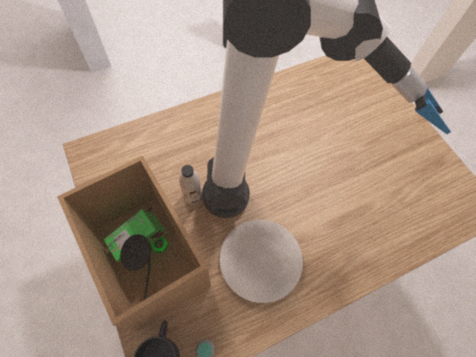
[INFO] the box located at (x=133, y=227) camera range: 83.8 cm
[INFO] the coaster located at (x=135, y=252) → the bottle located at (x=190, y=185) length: 20.6 cm
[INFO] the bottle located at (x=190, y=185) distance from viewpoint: 86.4 cm
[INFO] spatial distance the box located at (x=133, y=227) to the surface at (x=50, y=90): 152.3 cm
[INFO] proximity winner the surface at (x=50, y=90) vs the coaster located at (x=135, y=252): The coaster located at (x=135, y=252)
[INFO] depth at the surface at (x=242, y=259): 90.5 cm
